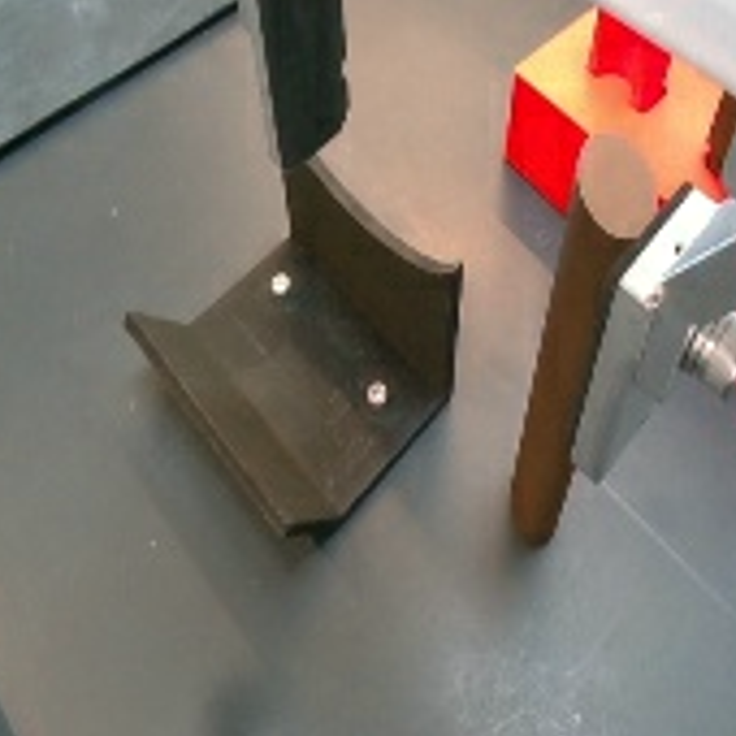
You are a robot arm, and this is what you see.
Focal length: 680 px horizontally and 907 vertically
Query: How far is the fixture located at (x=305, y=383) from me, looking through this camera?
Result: About 13.5 inches.
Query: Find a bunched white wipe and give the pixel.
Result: Not visible.
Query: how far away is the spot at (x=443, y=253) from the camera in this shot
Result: About 15.3 inches.
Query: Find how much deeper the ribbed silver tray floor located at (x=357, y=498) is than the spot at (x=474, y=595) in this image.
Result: Ribbed silver tray floor not found.
